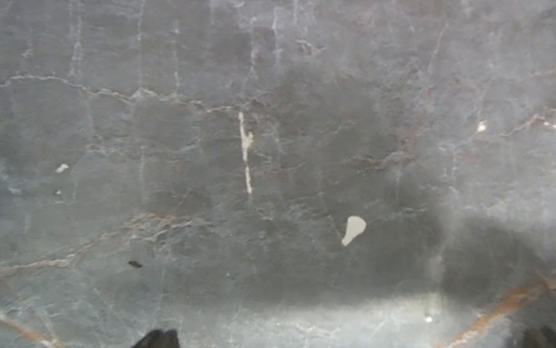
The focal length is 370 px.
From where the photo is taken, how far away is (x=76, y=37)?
127mm

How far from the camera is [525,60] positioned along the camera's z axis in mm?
110

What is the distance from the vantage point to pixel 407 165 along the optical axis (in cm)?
12.2

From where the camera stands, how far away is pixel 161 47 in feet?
0.41

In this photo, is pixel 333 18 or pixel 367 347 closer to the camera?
pixel 333 18

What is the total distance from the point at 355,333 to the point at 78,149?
111mm

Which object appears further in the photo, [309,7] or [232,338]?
[232,338]

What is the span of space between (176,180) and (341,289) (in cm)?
6.7

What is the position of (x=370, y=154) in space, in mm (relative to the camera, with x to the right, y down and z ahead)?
(32, -6, 123)

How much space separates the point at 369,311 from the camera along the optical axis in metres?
0.13

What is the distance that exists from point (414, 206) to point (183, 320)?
0.09 m

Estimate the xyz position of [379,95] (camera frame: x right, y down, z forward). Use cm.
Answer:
(3.5, -2.5, 11.8)

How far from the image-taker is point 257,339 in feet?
0.46

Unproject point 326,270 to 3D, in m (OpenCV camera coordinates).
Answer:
(0.018, 0.032, 0.133)

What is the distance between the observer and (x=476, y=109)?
115 millimetres

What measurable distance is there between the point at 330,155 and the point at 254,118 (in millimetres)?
28

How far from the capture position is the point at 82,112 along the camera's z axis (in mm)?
132

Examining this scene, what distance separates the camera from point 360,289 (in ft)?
0.43

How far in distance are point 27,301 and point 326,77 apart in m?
0.12
